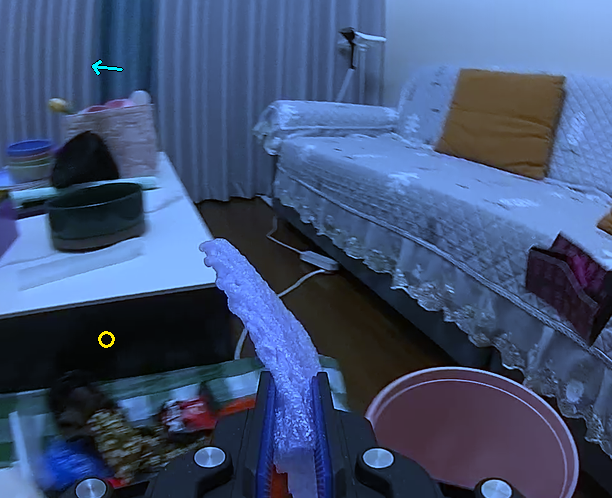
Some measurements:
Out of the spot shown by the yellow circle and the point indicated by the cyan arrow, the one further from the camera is the point indicated by the cyan arrow.
